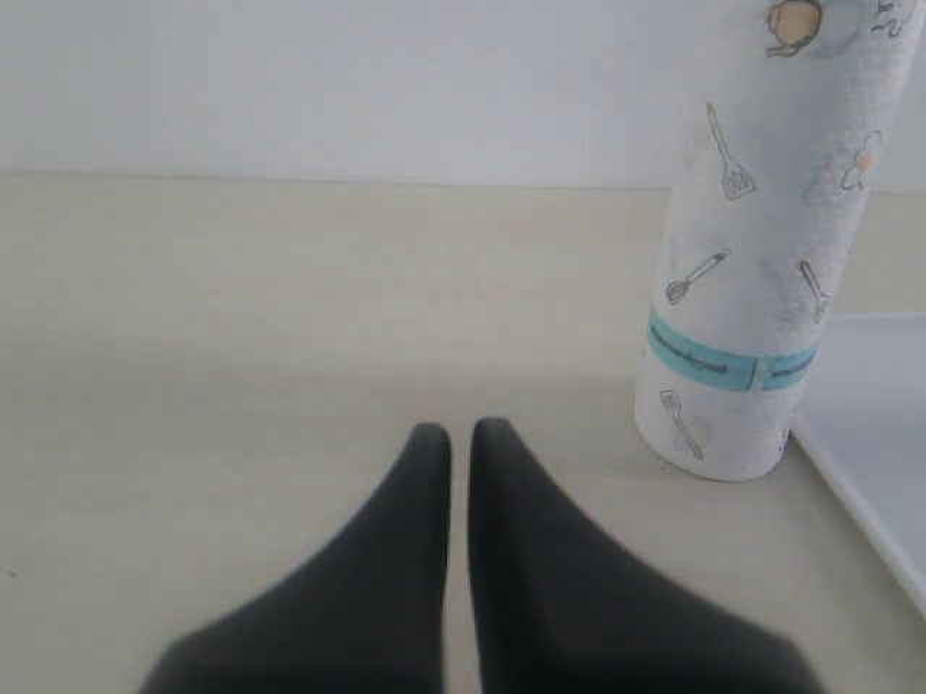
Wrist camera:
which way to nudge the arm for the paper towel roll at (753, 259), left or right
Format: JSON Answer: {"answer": "right"}
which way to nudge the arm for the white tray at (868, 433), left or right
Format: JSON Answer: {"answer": "right"}
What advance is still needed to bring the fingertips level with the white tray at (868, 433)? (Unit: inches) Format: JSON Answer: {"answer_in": 9.4}
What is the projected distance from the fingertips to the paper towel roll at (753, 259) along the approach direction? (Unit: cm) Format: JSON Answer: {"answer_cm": 18.8}
